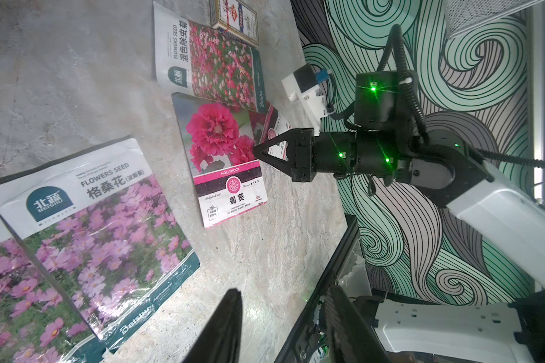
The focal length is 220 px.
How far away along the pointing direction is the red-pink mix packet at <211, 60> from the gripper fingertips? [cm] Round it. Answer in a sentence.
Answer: The red-pink mix packet at <211, 60> lies ahead of the gripper tips, along the gripper axis, by 30cm.
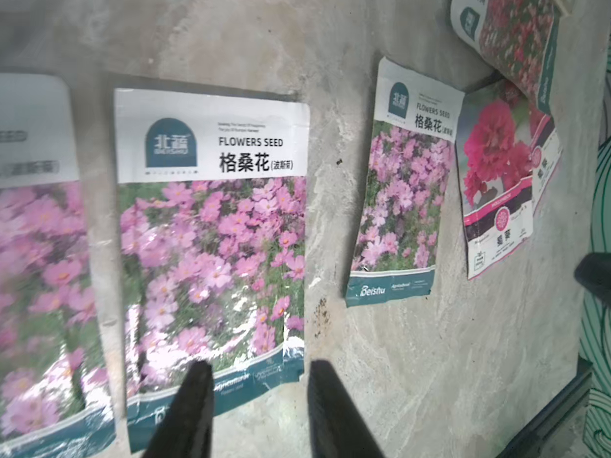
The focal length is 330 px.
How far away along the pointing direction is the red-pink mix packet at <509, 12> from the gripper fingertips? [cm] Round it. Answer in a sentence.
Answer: The red-pink mix packet at <509, 12> lies ahead of the gripper tips, along the gripper axis, by 29cm.
